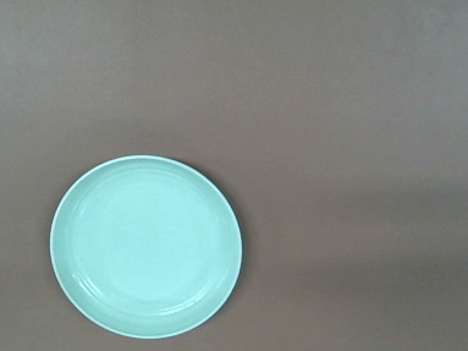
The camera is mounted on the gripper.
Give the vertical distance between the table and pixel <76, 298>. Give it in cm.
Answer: 1.9 cm
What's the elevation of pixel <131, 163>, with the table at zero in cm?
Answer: 1.6 cm
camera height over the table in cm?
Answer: 48.9 cm
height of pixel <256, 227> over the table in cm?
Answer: 0.0 cm
